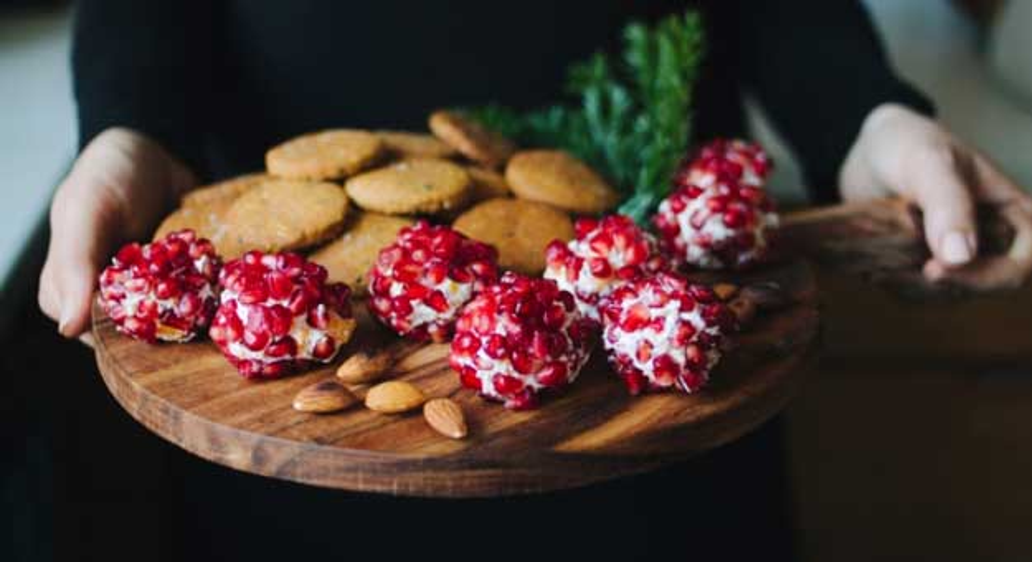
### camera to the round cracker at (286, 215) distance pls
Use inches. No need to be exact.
24 in

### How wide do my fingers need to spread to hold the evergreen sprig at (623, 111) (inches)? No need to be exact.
3 in

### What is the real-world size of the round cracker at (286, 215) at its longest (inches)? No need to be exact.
2 in

